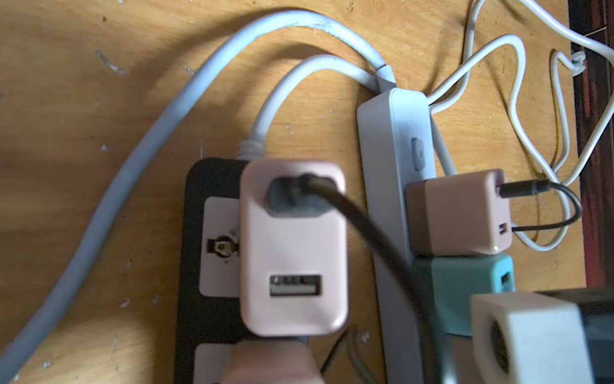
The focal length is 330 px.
distant one of the surface at (585,234), the pink charger near (270,383)	surface at (585,234)
est. distance the surface at (409,42) to the pink charger near (270,383) (metres)	0.273
nearer to lens (the surface at (358,174) / the surface at (243,268))	surface at (243,268)
